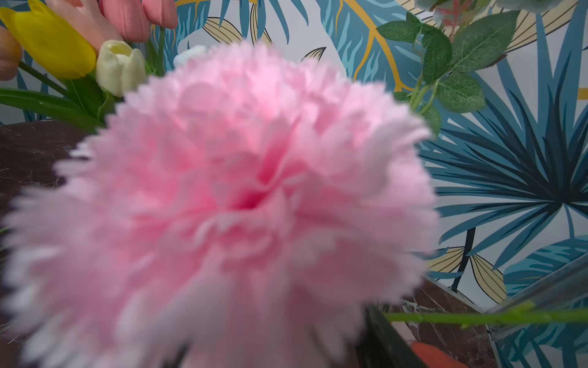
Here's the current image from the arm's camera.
I want to know how far pixel column 331, row 36 is from pixel column 438, row 148.
(A) 17 cm
(B) 32 cm
(B) 32 cm
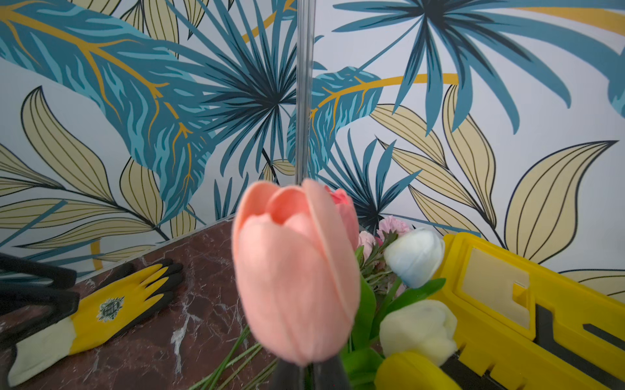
I want to know how far pixel column 439, row 14 is from pixel column 500, row 309.
(A) 42 cm
(B) 61 cm
(C) 89 cm
(A) 42 cm
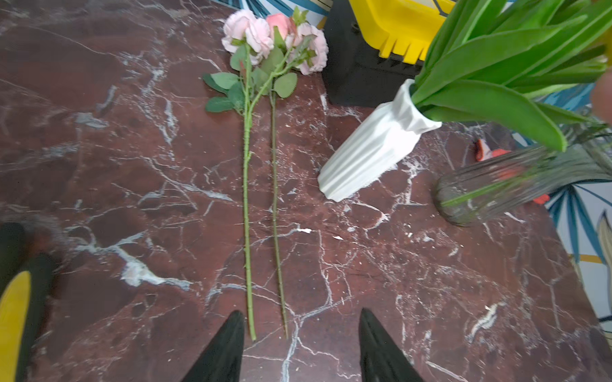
I want to know how far pixel column 499, row 210 is from the white vase @ column 373, row 151.
(A) 13 cm
(B) 29 cm
(B) 29 cm
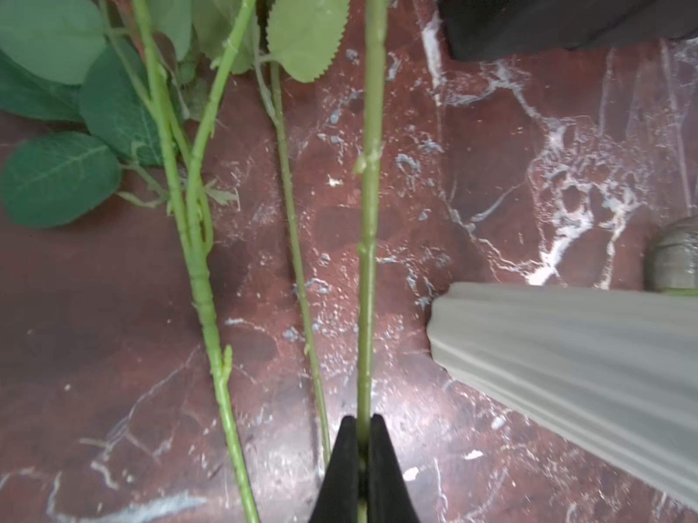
I want to know how far pixel column 185, row 450 is from pixel column 380, row 237.
(A) 13 cm
(B) 8 cm
(A) 13 cm
